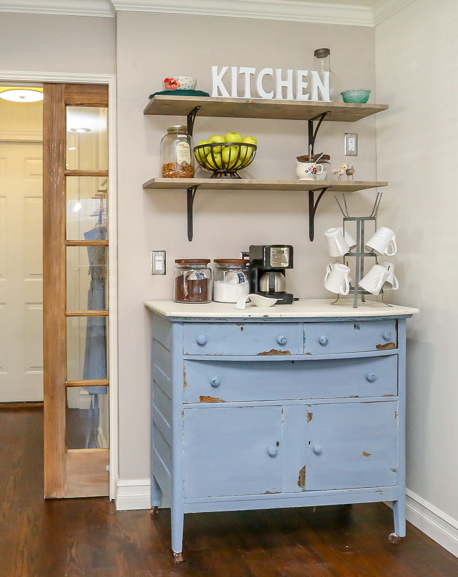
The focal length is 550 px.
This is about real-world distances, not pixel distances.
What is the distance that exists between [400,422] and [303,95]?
5.04 ft

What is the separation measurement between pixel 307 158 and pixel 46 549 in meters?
2.00

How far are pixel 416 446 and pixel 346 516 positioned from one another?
0.46 m

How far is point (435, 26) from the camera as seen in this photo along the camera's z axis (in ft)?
7.53

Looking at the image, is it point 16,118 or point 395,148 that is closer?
point 395,148

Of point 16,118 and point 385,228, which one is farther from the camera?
point 16,118

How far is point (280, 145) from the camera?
107 inches

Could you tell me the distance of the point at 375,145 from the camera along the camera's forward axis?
9.20 ft

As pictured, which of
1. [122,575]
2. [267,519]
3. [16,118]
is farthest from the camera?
[16,118]

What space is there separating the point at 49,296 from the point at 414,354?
1748 mm

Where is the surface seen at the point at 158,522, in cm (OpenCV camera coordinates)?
(-31, 104, 245)

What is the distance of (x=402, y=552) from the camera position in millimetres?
2182

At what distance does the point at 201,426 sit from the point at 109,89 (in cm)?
165

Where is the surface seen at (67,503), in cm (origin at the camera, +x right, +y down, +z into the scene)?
(-78, 104, 267)

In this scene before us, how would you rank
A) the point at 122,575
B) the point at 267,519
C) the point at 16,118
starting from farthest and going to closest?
the point at 16,118
the point at 267,519
the point at 122,575

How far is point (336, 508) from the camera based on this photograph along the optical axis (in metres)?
2.63

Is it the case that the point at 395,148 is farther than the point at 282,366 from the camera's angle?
Yes

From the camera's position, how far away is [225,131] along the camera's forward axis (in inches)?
105

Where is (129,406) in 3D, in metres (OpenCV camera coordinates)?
(-0.47, 0.56, 2.62)

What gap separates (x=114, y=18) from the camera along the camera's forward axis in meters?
2.65

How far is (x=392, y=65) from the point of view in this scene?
104 inches

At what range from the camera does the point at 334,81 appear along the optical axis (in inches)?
101

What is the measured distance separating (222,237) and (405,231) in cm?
86
